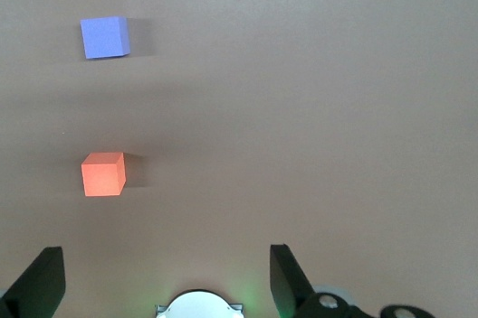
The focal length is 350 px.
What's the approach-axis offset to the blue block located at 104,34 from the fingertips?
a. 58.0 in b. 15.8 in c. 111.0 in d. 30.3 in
b
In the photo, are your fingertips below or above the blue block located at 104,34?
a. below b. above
a
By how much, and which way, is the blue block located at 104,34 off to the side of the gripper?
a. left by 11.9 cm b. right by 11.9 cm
a
